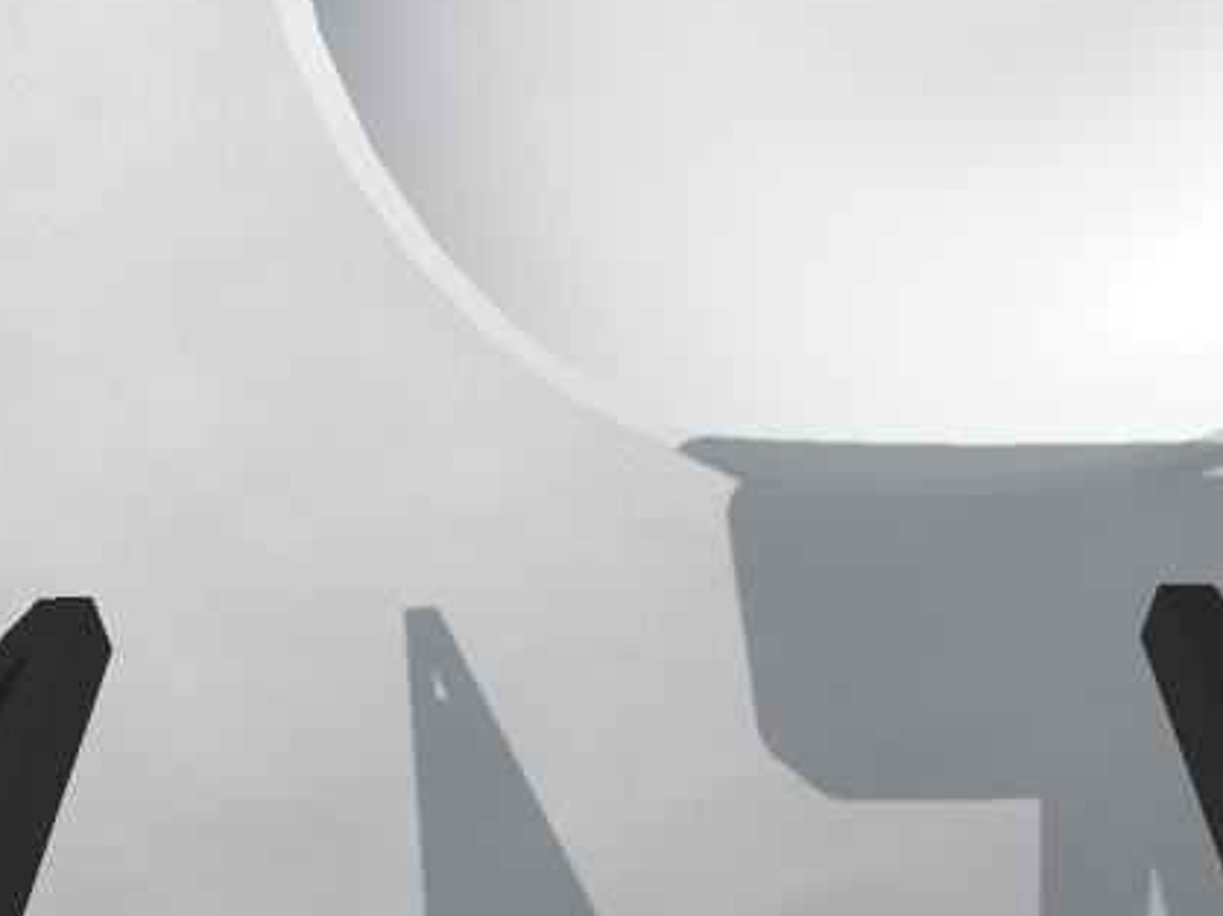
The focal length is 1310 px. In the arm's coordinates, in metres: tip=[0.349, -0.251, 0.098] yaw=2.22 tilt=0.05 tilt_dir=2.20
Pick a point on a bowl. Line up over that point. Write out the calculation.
Bowl: at (937, 39)
Spot straight below the gripper: (610, 385)
Gap right in the image ≈ 0.039 m
Gap up in the image ≈ 0.026 m
Image right, in the arm's axes = (cos(yaw), sin(yaw)) = (cos(2.22), sin(2.22)) = (-0.605, 0.797)
Image up, in the arm's axes = (-sin(yaw), cos(yaw)) = (-0.797, -0.605)
Move = gap right × image right + gap up × image up = 0.039 × (-0.605, 0.797) + 0.026 × (-0.797, -0.605) = (-0.044, 0.015) m
Goal = tip + move = (0.349, -0.251) + (-0.044, 0.015) = (0.305, -0.236) m
Length of the move = √((-0.044)² + 0.015²) = 0.046 m
Already lined up (within 0.02 m)? 0.046 ≥ 0.02, so no
